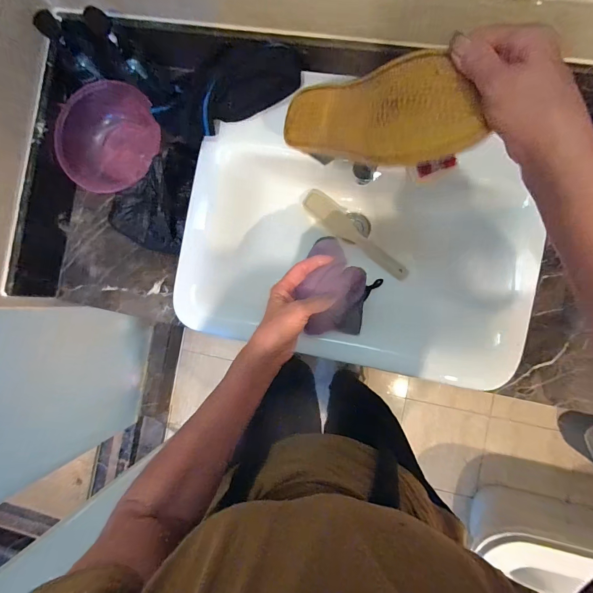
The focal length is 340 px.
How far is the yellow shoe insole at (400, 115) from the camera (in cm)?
32.7
